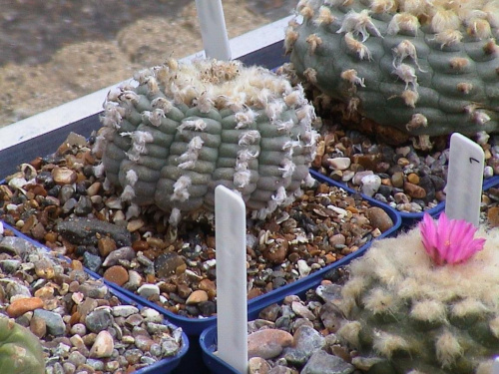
Q: real length of the small stone seen at (267, 343)? A rough figure will do.
A: 19 mm
Q: What's the minimum gripper opening that fits around the small stone seen at (267, 343)? A rough figure will do.
A: 12 mm
Q: I'm curious how wide the plastic label stake seen at (464, 180) is. A rough figure will do.
A: 15 mm
Q: What does the cactus crown seen at (206, 138) measure lengthwise? A rough figure will do.
A: 100 mm
Q: I want to know how far the cactus crown seen at (206, 138) is from the small stone seen at (267, 343). A rough figure will do.
A: 100 mm
Q: What's the range from the camera to the cactus crown seen at (206, 138)? A rough figure will do.
A: 622 mm
